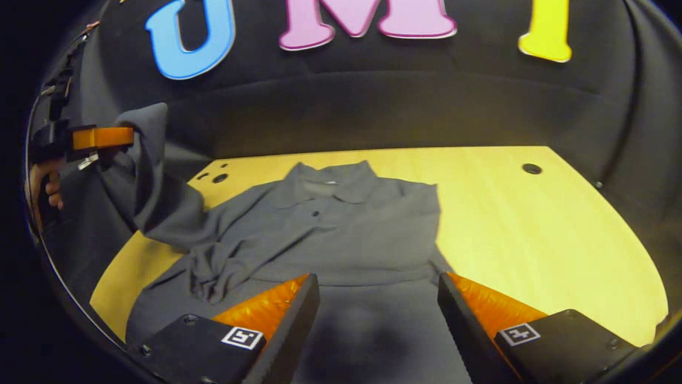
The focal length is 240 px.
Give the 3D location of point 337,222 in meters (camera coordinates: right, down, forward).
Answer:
(-0.006, 0.058, 0.395)

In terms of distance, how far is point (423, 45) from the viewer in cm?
37.0

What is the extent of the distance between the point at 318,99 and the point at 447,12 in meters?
0.36

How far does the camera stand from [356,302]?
9.97 inches

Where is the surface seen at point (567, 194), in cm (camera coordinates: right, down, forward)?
(44.7, 1.7, 31.5)

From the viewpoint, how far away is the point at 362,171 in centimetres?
51.4

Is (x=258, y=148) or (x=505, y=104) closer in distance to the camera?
(x=505, y=104)

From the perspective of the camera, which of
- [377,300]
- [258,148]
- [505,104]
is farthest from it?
[258,148]

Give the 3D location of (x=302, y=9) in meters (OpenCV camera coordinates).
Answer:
(-0.095, -0.401, 0.334)

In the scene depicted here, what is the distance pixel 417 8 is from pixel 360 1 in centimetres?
11.1

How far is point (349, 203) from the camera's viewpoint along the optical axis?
1.443ft

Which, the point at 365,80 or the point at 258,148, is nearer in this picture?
the point at 365,80

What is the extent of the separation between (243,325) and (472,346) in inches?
3.90

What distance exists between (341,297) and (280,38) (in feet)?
1.75

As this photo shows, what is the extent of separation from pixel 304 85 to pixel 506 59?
18.07 inches

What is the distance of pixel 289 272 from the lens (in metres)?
0.30

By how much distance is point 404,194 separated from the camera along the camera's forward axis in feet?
1.37

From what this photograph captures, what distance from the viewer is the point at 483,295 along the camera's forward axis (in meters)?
0.10

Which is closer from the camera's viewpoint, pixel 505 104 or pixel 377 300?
pixel 377 300

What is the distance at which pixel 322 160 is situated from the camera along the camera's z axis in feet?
2.03

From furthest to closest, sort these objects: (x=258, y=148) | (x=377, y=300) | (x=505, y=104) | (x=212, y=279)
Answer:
(x=258, y=148)
(x=505, y=104)
(x=212, y=279)
(x=377, y=300)

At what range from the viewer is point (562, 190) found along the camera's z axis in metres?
0.33

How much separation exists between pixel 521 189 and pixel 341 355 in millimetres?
446
